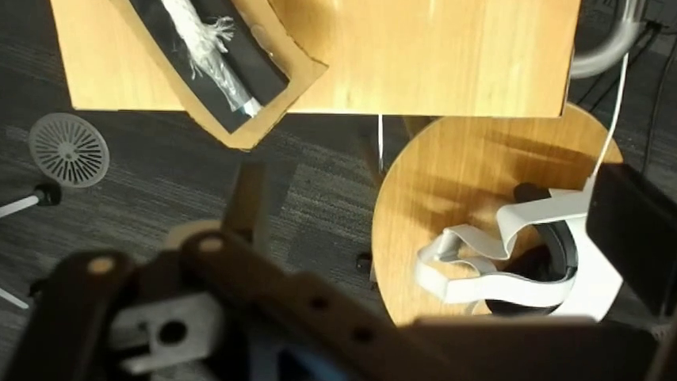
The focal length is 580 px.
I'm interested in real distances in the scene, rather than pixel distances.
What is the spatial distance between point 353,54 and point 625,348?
0.453 meters

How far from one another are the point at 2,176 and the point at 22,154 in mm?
104

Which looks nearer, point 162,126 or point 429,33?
point 429,33

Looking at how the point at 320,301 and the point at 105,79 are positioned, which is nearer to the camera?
the point at 320,301

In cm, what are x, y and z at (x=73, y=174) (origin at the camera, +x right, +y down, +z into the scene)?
(-76.4, -4.6, 165.7)

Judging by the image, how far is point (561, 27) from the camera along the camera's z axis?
0.496m

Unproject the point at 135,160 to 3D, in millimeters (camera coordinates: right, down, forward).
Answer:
(-577, -86, 1635)

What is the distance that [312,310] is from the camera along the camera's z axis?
0.289ft

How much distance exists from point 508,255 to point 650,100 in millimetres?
1105

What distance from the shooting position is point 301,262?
179.2cm

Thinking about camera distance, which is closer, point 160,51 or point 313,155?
point 160,51

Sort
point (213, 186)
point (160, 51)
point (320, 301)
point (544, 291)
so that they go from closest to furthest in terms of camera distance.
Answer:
point (320, 301)
point (160, 51)
point (544, 291)
point (213, 186)

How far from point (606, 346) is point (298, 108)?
0.479m

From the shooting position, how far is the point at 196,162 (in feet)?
5.347

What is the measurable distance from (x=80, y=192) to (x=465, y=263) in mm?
1357

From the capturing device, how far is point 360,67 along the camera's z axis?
20.61 inches

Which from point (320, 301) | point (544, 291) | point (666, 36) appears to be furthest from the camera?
point (666, 36)

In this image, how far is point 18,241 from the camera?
5.819 feet

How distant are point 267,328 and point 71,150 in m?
1.712

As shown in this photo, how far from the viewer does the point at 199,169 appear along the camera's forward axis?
1.638 m

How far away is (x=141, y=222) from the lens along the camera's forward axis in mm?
1715

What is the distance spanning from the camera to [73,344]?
0.085 m

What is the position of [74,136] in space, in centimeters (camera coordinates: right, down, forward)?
(-74.2, -15.2, 160.9)
